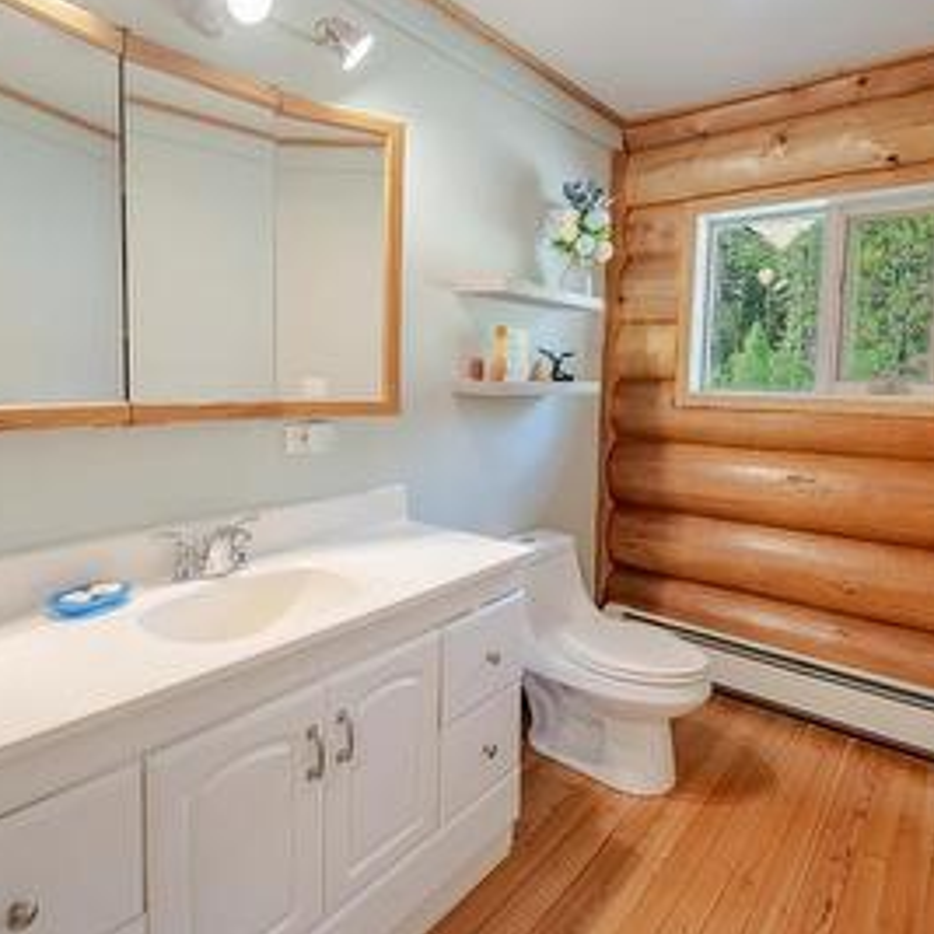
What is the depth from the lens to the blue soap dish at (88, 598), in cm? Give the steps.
Opposite edges: (46, 611), (131, 591)
Actual size across the line of sight: about 17.2 cm
Apparent size = sqrt((131 - 46)^2 + (611 - 591)^2) = 87 px
Focal length: about 640 px
Distance = focal length * actual size / apparent size = 640 * 17.2 / 87 = 126.5 cm
